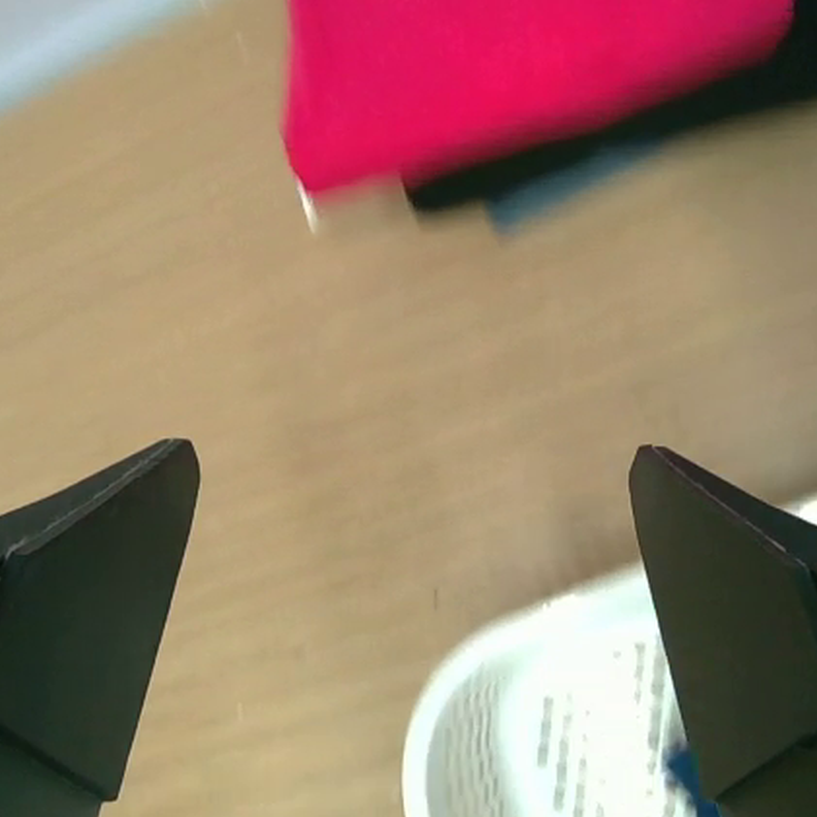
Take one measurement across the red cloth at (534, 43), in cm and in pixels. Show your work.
Real span ≈ 23.6 cm
Edge pixels: (292, 47), (779, 39)
Span in pixels = sqrt((779 - 292)^2 + (47 - 39)^2) = 487 px
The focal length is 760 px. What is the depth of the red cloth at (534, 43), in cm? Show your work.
Distance from the camera = focal length * real span / span in pixels = 760 * 23.6 / 487 = 36.8 cm
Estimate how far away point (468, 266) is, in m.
0.44
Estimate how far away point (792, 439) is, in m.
0.38
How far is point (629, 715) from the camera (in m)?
0.37
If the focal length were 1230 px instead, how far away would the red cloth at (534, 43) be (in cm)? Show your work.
Distance from the camera = focal length * real span / span in pixels = 1230 * 23.6 / 487 = 59.6 cm
